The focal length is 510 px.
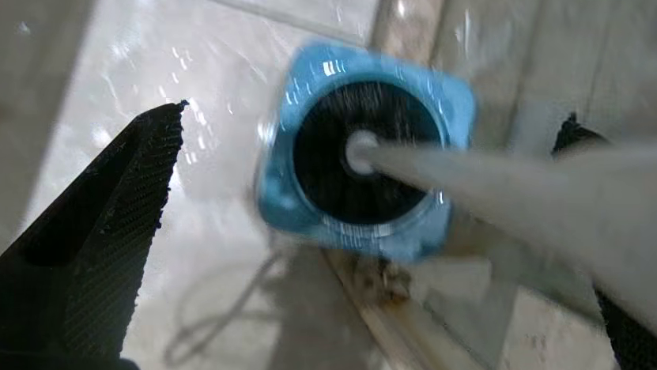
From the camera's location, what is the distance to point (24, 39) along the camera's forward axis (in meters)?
0.387

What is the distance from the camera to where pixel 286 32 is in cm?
42.3

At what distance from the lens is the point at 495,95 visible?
1.450 ft

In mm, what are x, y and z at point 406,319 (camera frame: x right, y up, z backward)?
(53, -92, -354)

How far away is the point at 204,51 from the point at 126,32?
0.064 m

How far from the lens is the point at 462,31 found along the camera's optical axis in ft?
1.093

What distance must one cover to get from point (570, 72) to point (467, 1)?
5.12 inches

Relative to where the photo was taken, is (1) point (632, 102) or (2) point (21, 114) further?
(1) point (632, 102)

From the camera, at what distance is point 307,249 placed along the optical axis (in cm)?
45.2

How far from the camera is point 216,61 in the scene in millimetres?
416

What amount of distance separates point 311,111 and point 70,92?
0.245 m

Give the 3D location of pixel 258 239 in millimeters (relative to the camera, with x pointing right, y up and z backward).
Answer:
(-61, -46, -443)

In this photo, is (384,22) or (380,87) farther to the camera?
(384,22)

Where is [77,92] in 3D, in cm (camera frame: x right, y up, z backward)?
(-20.3, 7.4, -39.9)

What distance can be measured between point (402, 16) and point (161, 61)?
0.198 meters

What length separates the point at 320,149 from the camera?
0.269 metres

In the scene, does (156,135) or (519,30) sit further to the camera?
(519,30)

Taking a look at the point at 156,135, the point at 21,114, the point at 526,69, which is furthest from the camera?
the point at 526,69

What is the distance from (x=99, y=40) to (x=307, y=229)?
0.839ft

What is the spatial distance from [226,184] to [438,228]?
21.1 centimetres

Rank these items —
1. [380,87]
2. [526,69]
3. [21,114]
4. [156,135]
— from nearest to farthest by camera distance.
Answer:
1. [156,135]
2. [380,87]
3. [21,114]
4. [526,69]

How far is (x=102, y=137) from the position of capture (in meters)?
0.407

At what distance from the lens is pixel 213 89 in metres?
0.419
